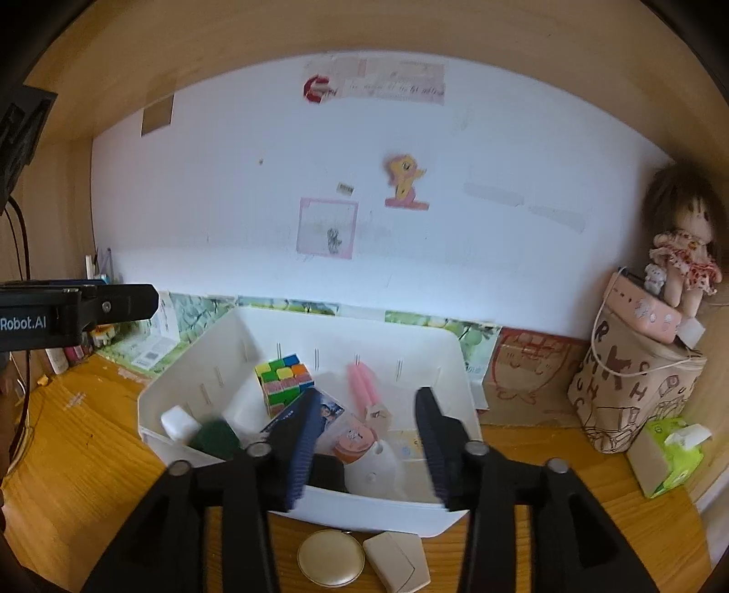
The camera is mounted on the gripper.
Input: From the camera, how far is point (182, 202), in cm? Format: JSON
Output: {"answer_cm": 32.5}
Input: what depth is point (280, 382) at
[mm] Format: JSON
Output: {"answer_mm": 293}
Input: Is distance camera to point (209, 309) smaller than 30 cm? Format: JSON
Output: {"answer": false}
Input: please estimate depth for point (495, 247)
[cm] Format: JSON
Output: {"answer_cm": 30.9}
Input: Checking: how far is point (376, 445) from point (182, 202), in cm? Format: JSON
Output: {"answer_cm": 41.8}
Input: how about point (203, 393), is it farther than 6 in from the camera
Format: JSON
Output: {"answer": true}
